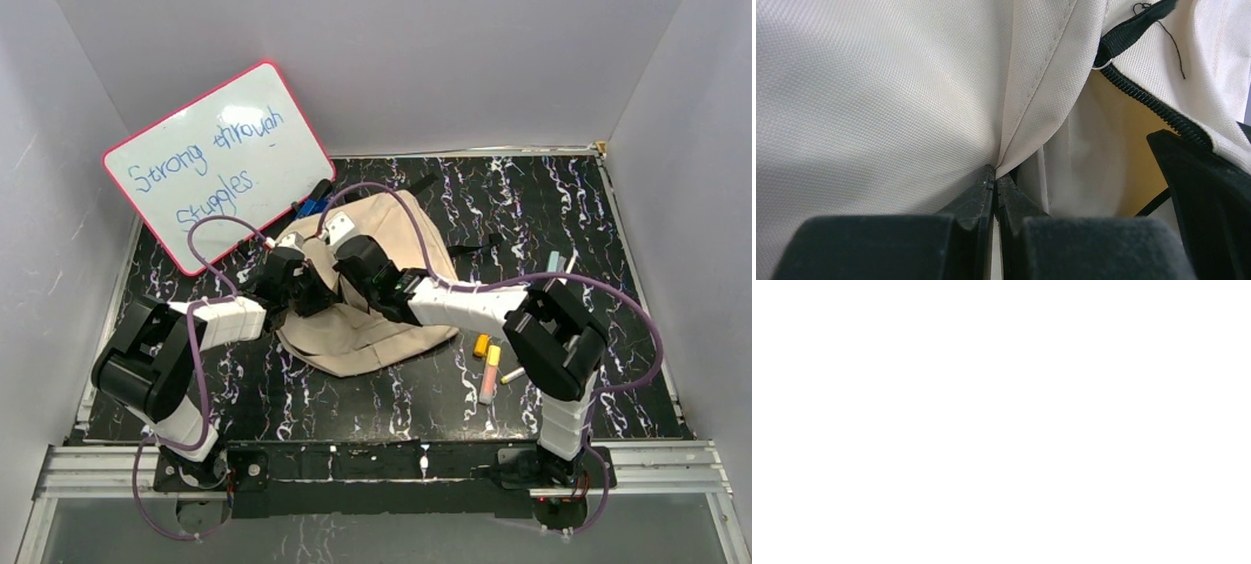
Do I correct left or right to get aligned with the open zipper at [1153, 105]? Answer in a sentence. The open zipper at [1153, 105] lies to the gripper's right.
